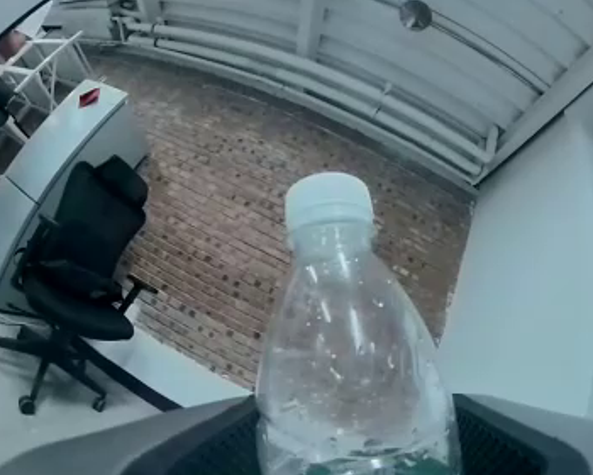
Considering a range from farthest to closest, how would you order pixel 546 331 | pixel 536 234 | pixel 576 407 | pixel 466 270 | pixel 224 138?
pixel 224 138 > pixel 466 270 > pixel 536 234 > pixel 546 331 > pixel 576 407

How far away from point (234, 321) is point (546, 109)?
257.4 centimetres

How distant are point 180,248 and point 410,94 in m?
2.177

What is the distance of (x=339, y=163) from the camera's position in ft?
6.669

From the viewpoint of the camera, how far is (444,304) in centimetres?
161.4

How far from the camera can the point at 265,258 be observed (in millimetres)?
1715

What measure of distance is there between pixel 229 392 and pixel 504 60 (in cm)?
288.1

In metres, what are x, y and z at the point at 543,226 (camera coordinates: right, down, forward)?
(1.320, -0.108, 0.998)

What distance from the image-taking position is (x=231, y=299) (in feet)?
5.280

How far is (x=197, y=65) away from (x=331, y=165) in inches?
70.62

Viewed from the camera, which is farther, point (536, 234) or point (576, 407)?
point (536, 234)

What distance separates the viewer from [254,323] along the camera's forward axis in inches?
61.18

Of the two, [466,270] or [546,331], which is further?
[466,270]

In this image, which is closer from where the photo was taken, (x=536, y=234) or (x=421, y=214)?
(x=536, y=234)

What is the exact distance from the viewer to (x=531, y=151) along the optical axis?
138.2 centimetres

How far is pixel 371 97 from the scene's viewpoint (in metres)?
1.795

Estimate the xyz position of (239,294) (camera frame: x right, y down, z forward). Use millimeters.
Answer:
(-368, 354, 1622)

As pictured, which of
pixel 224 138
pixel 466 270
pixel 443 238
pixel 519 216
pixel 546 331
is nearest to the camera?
pixel 546 331

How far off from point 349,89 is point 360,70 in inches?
15.84

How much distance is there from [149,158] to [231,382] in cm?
178.6

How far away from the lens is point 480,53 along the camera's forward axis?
1.359 m

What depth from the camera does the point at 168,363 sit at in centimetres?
142.9

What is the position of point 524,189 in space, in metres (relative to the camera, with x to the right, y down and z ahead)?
(1.510, -0.389, 1.308)
